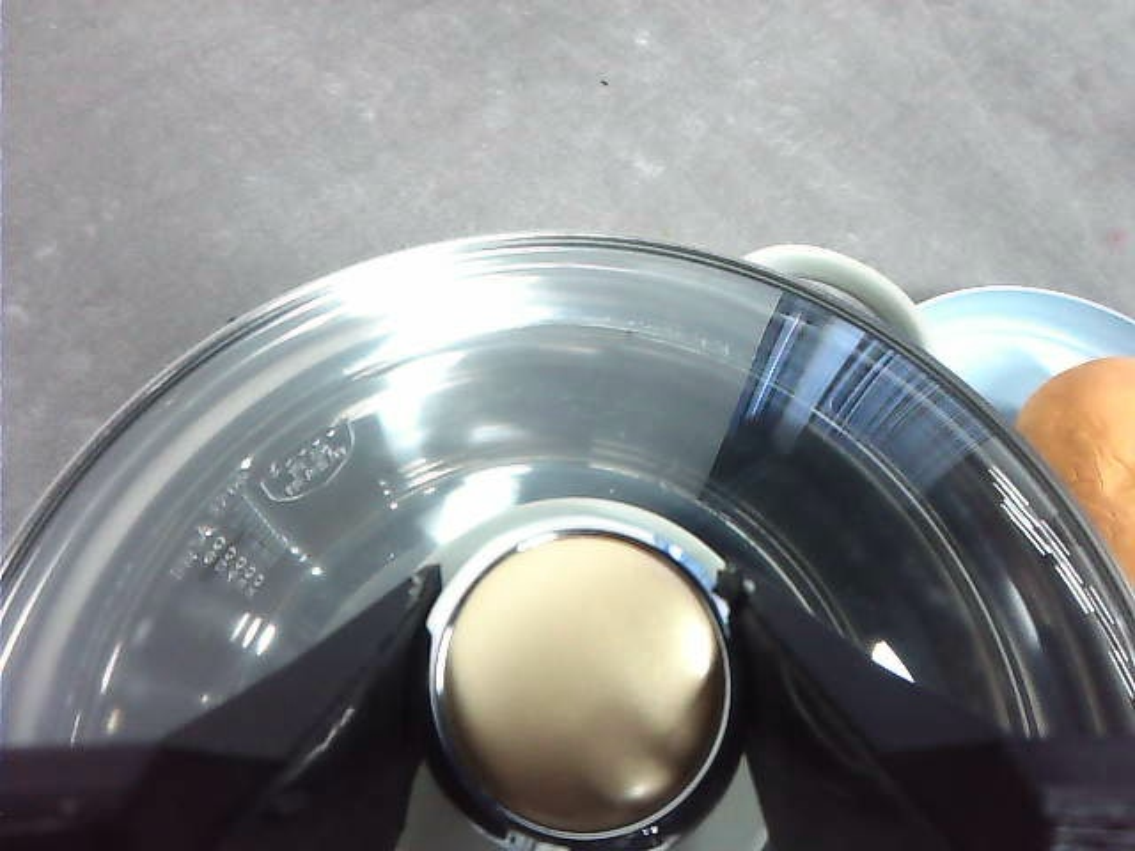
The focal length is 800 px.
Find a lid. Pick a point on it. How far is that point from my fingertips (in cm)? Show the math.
Where the fingertips would meet: pixel (580, 589), depth ≈ 13.3 cm
Lid: pixel (438, 406), depth ≈ 19.0 cm
Forward = object depth − fingertip depth = 19.0 − 13.3 = 5.7 cm
Right of the fingertips ≈ -3.3 cm
Down from the fingertips ≈ -3.2 cm
Total distance = √(forward² + right² + down²) = √(5.7² + (-3.3)² + (-3.2)²) = 7.3 cm
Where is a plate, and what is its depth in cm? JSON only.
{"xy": [1006, 337], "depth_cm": 37.0}
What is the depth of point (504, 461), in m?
0.199
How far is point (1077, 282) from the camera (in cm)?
39.6
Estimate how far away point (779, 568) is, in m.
0.198
